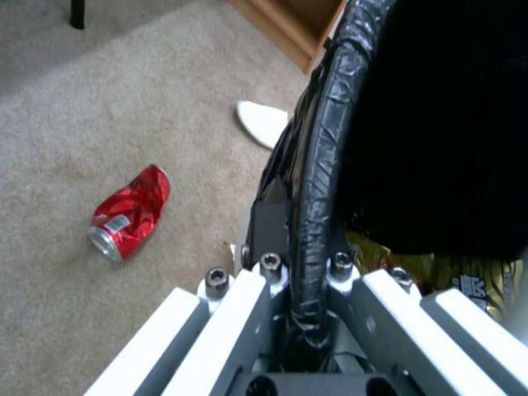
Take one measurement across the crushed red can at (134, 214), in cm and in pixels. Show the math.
Actual size ~ 7.9 cm
Edges: (112, 194), (153, 230)
Size in the image = sqrt((153 - 112)**2 + (230 - 194)**2) = 55 px
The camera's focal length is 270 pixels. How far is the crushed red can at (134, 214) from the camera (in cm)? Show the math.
Depth = focal length * actual size / size in the image = 270 * 7.9 / 55 = 38.8 cm
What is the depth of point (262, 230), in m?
0.10
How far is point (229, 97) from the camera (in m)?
0.73
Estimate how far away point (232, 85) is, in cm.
77.0
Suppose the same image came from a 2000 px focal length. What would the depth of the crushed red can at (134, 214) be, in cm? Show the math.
Depth = focal length * actual size / size in the image = 2000 * 7.9 / 55 = 287.3 cm
